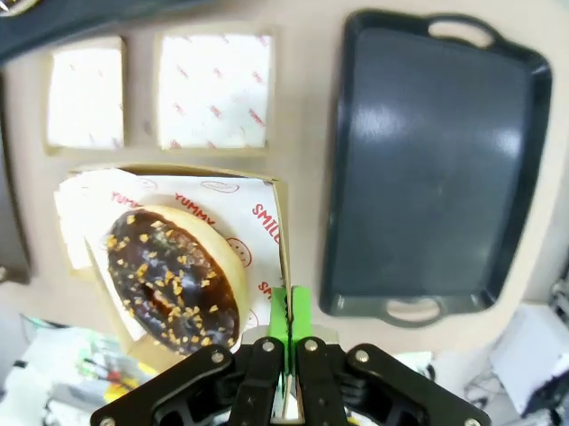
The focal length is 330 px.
Query: How far is the spot at pixel (123, 52) to the spot at pixel (244, 278), in centimetres? Use a full sentence.
Result: The segment joining the spot at pixel (123, 52) and the spot at pixel (244, 278) has a length of 33.2cm.
Query: What depth does the camera see the spot at pixel (231, 246) at, in centimetres? Use a full sentence.
Result: From where the picture was taken, the spot at pixel (231, 246) is about 15.0cm away.
Query: What's the as-the-crow-flies distance from the spot at pixel (185, 303) to the spot at pixel (95, 26), in centimetres? Use a full sentence.
Result: The straight-line distance between the spot at pixel (185, 303) and the spot at pixel (95, 26) is 37.7cm.
